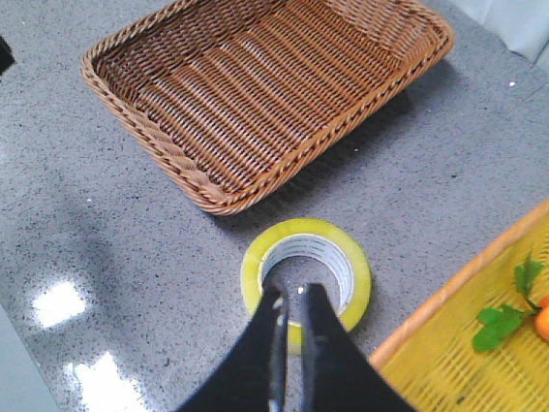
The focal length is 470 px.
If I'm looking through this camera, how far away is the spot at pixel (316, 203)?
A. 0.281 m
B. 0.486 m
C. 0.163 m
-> B.
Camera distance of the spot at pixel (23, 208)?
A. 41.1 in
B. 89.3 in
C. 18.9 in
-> C.
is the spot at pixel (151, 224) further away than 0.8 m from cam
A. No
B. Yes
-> A.
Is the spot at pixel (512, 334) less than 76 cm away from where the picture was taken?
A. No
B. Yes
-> B.
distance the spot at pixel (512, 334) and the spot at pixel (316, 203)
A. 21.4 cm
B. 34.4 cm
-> A.
